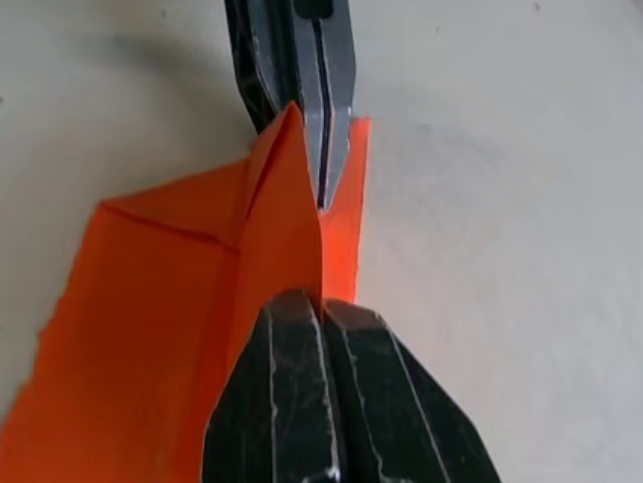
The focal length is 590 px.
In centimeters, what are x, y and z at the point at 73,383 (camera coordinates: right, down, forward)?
(-5.4, 3.1, 12.4)

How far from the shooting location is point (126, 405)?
12.4 centimetres

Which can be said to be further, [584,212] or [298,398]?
[584,212]

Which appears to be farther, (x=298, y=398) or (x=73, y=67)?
(x=73, y=67)

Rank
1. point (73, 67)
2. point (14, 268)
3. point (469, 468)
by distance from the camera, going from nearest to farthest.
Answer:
point (469, 468) → point (14, 268) → point (73, 67)

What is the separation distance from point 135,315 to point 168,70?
8.6 cm

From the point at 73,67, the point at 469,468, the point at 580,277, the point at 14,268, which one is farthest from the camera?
the point at 580,277

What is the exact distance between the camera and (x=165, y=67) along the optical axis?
0.184 m

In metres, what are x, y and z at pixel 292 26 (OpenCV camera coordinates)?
(-0.008, -0.056, 0.154)

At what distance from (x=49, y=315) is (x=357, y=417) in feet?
0.306

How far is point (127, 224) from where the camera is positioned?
14.9 cm

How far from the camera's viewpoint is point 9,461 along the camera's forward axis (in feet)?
0.369

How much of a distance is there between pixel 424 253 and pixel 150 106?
0.094 meters

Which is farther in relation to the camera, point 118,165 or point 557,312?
point 557,312

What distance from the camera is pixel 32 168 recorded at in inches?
5.82

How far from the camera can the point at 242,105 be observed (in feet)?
0.617

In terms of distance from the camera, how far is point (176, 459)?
120 millimetres

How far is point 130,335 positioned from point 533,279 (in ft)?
0.428

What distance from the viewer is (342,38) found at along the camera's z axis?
0.162 m

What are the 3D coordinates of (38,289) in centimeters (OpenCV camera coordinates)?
(-6.6, 1.1, 13.3)

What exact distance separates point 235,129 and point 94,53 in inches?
1.91

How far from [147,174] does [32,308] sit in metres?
0.049

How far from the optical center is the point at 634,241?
0.745 feet
